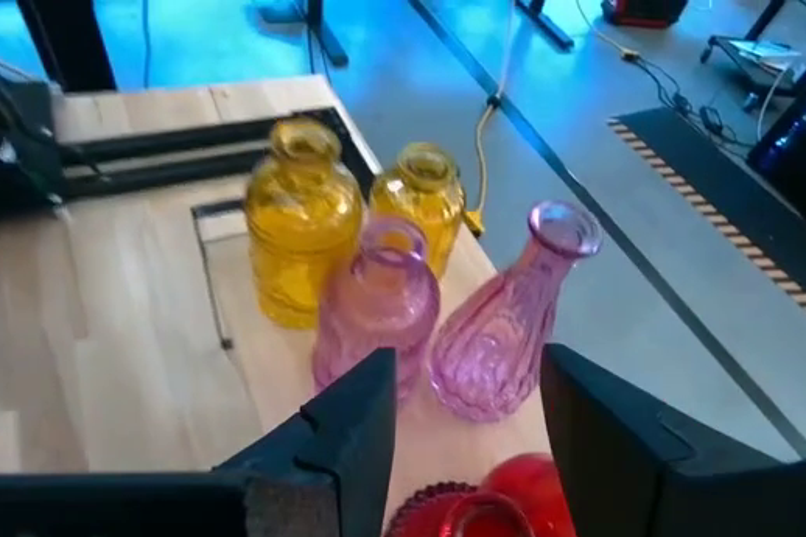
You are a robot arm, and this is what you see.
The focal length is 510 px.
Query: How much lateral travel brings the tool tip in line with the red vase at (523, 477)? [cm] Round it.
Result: right by 4
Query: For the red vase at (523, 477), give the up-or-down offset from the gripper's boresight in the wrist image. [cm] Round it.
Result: down by 12
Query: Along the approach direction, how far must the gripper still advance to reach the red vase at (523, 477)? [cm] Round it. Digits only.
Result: 10
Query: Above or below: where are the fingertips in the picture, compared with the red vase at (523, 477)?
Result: above
